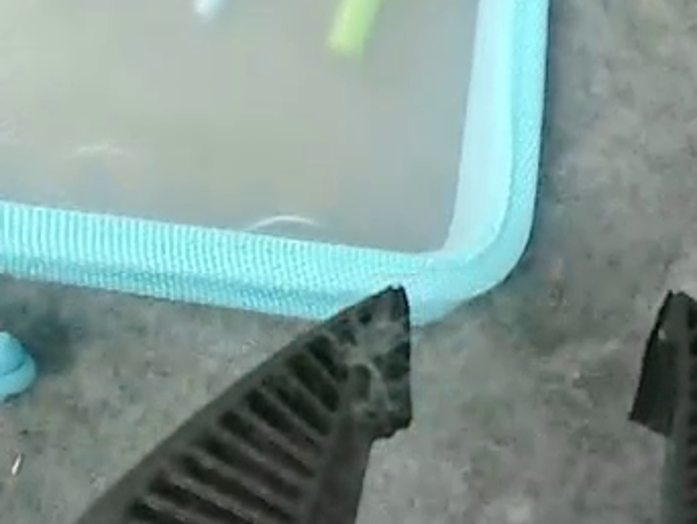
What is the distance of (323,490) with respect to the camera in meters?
0.10

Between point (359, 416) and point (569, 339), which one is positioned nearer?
point (359, 416)

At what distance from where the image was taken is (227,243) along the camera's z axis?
183 millimetres

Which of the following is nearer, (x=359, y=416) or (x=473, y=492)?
(x=359, y=416)

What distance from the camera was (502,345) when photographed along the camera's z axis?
0.691 ft

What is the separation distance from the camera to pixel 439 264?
19.2 cm

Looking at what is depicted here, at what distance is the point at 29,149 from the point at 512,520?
133 mm

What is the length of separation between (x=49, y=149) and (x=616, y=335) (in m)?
0.13

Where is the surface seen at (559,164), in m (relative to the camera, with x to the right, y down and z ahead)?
(0.051, -0.023, 0.218)

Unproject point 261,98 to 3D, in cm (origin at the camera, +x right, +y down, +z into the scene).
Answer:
(-2.0, -3.8, 21.6)

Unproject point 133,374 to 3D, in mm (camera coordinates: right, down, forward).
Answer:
(-45, 23, 206)

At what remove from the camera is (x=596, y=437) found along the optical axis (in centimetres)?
20.9

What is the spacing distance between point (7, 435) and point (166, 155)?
6.5cm

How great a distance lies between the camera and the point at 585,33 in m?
0.22

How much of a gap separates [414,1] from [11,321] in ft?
0.38

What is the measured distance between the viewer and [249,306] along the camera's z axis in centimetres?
20.4

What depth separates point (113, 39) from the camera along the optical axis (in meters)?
0.22

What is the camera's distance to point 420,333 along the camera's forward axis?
0.21 m

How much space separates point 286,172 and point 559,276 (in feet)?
0.22

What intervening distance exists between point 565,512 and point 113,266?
4.30 inches
